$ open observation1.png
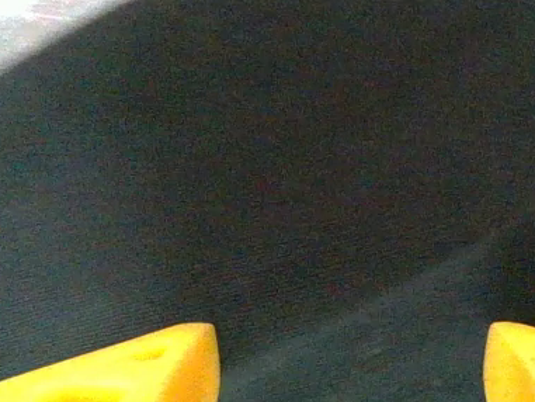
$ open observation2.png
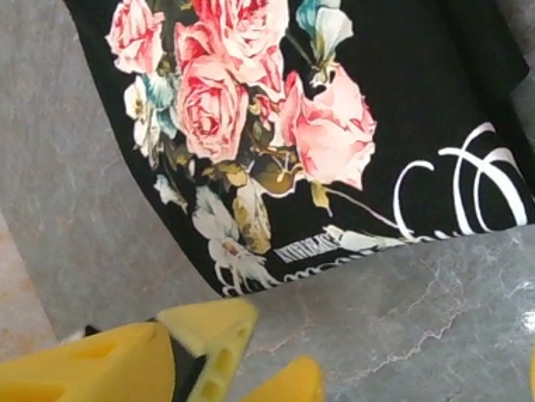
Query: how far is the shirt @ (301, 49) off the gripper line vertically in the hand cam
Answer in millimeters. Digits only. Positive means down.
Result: -5
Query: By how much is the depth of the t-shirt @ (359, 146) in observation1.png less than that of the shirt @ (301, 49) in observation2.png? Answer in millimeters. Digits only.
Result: 139
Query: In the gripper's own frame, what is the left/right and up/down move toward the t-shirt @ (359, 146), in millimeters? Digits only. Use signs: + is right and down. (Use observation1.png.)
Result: [+1, -29]
